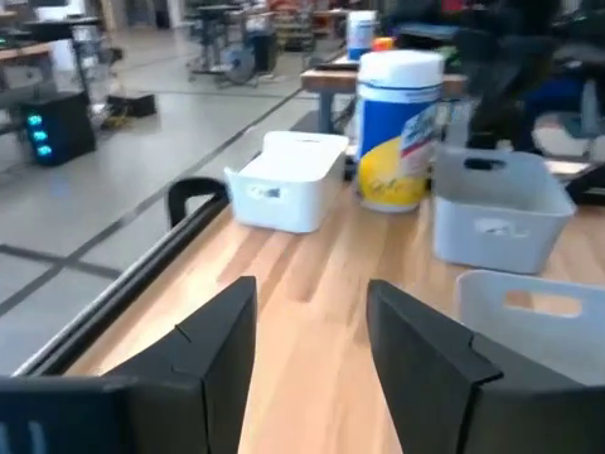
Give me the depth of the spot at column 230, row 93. 508.6 centimetres
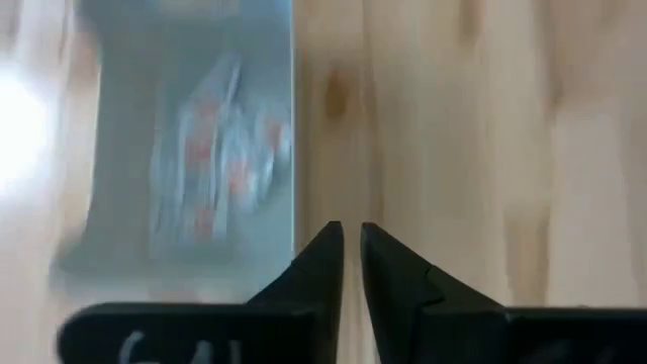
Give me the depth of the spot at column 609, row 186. 22.9 centimetres
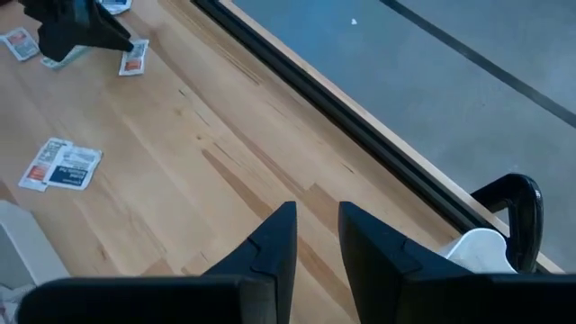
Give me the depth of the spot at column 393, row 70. 154.1 centimetres
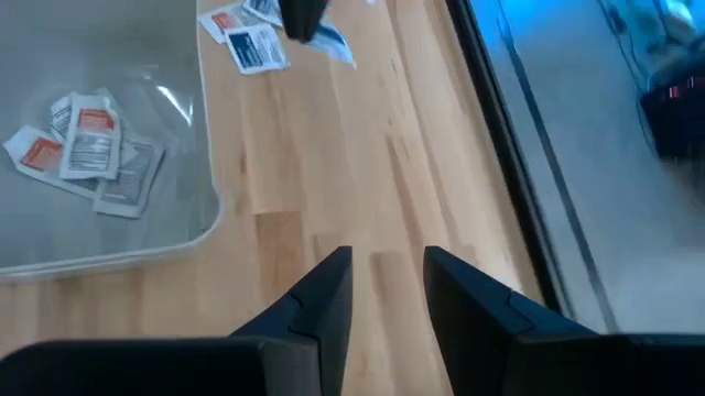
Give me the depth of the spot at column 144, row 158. 25.7 centimetres
